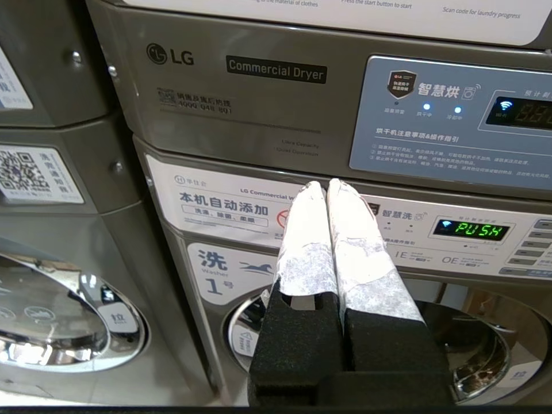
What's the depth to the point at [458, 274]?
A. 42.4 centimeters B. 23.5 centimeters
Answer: A.
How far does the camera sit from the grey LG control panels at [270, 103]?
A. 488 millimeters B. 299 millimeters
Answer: B.
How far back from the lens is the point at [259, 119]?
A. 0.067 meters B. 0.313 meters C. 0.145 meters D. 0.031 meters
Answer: B.
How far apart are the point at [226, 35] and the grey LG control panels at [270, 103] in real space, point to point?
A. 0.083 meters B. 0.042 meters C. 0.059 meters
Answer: C.
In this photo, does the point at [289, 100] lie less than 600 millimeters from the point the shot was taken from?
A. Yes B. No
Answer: A.
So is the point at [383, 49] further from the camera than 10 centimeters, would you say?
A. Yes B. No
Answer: A.
